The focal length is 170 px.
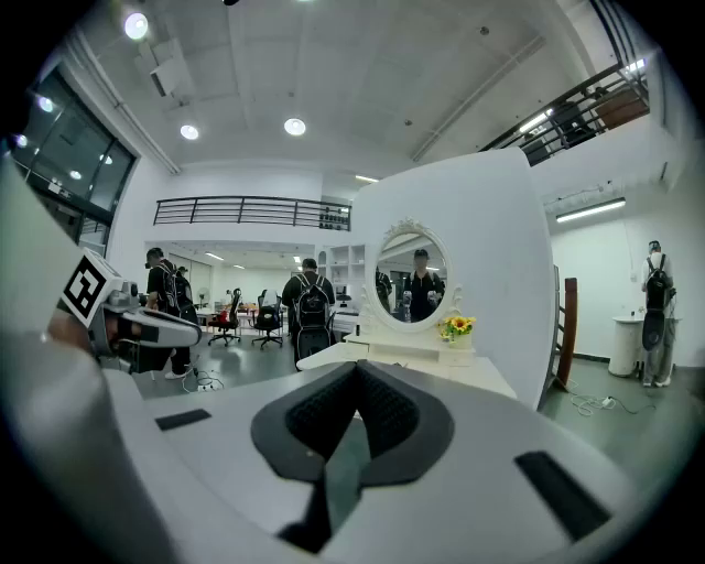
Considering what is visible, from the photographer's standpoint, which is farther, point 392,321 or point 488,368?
point 392,321

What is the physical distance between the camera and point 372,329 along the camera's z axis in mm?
1064

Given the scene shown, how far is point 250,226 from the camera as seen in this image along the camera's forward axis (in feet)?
12.584

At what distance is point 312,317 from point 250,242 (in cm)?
347.5

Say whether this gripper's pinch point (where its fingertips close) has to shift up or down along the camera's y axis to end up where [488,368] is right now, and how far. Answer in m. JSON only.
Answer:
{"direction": "down", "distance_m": 0.383}

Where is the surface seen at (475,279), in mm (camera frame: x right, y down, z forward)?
(713, -5, 871)

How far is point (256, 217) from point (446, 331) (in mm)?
4792

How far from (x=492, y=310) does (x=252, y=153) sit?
5.969 meters

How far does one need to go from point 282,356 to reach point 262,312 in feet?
3.652

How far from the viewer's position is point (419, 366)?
29.93 inches

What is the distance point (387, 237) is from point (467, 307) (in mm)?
666

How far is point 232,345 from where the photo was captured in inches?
107.80

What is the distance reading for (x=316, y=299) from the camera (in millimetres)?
1643

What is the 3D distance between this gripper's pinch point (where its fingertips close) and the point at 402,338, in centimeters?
96.5

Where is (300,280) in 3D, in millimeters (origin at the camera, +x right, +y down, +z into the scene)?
(-597, 3, 1732)

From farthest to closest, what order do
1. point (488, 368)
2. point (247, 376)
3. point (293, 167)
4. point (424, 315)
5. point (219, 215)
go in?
1. point (293, 167)
2. point (219, 215)
3. point (247, 376)
4. point (424, 315)
5. point (488, 368)

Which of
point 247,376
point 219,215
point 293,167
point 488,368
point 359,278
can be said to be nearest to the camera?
point 488,368

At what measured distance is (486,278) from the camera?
0.819 m

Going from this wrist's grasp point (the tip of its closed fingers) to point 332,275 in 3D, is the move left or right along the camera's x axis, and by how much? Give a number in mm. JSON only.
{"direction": "left", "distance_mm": 397}

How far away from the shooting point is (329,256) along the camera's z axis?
9.184 feet

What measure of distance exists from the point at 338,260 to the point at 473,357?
2.391m

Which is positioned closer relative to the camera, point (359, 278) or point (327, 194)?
point (359, 278)

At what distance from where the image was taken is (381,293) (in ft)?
3.655

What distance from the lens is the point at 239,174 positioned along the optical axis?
373.7 cm

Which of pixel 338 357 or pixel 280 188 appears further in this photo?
pixel 280 188

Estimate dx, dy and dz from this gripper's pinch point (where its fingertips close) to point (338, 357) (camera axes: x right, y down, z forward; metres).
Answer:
(-0.089, 0.382, 0.775)

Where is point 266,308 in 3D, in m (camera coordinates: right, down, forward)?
(-1.859, 0.600, 3.177)
